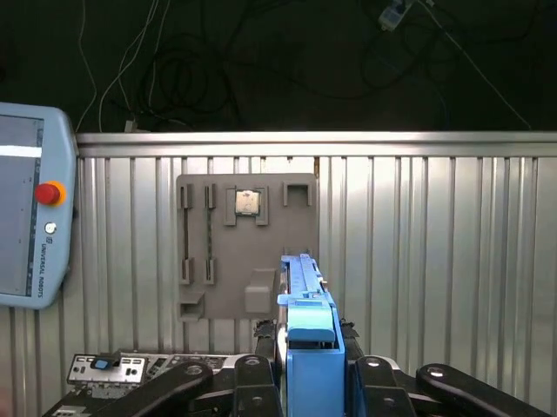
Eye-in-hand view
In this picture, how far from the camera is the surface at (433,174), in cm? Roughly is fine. 51 cm
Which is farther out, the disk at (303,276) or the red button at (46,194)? The red button
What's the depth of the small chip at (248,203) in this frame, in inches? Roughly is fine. 20 in
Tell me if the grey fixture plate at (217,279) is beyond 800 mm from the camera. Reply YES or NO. NO
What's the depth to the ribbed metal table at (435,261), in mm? 510 mm
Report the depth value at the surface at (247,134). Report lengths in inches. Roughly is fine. 20 in
